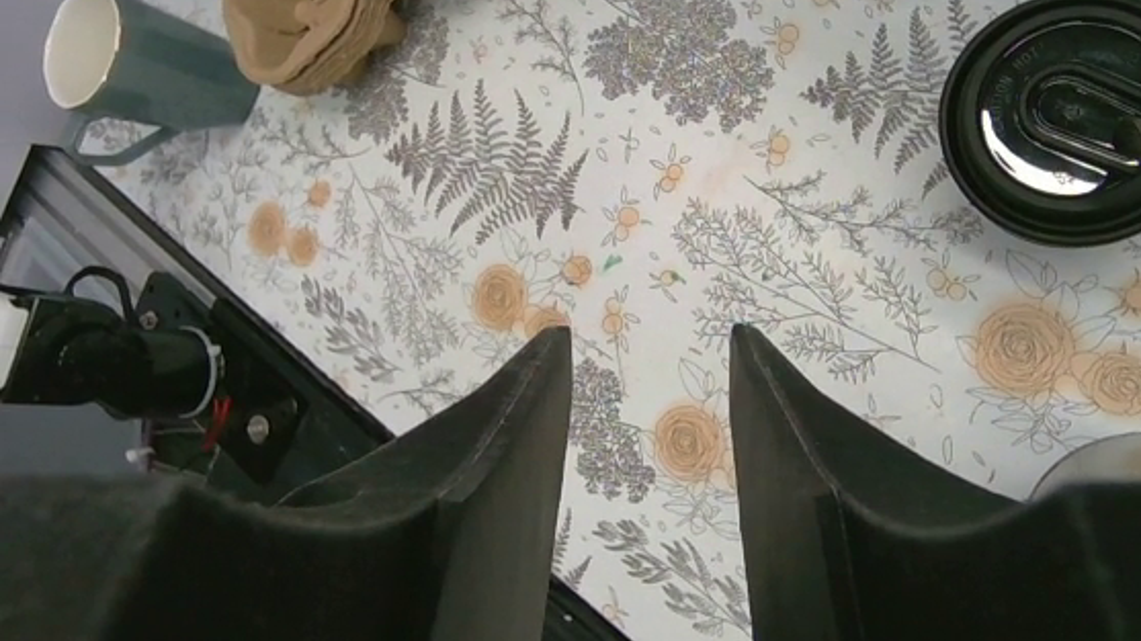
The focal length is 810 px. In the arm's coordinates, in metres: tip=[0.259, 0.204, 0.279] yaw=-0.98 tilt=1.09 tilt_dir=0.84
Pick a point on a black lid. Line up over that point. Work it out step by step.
Black lid: at (1080, 117)
Going straight down, the gripper lands at: (896, 359)
Offset right in the image ≈ 0.083 m
Offset up in the image ≈ 0.078 m
Image right, in the arm's axes = (cos(yaw), sin(yaw)) = (cos(-0.98), sin(-0.98)) = (0.557, -0.830)
Image up, in the arm's axes = (-sin(yaw), cos(yaw)) = (0.830, 0.557)
Move = offset right × image right + offset up × image up = 0.083 × (0.557, -0.830) + 0.078 × (0.830, 0.557) = (0.111, -0.025) m
New position = tip + move = (0.259, 0.204) + (0.111, -0.025) = (0.370, 0.179) m
Length of the move = √(0.111² + (-0.025)²) = 0.114 m
Lined up already (within 0.02 m)? 0.114 ≥ 0.02, so no
